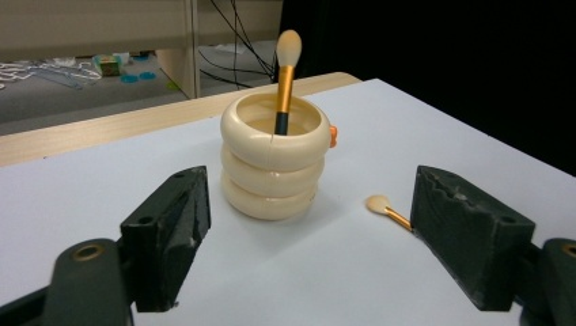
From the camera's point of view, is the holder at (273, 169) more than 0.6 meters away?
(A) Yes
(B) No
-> B
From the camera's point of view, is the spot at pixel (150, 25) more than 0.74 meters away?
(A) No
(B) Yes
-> B
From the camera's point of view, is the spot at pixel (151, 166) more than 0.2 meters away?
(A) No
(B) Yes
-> B
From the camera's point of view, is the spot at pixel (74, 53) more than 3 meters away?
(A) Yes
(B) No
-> B
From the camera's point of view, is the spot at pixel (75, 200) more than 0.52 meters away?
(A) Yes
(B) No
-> B
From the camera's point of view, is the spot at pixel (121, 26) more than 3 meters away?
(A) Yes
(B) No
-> B
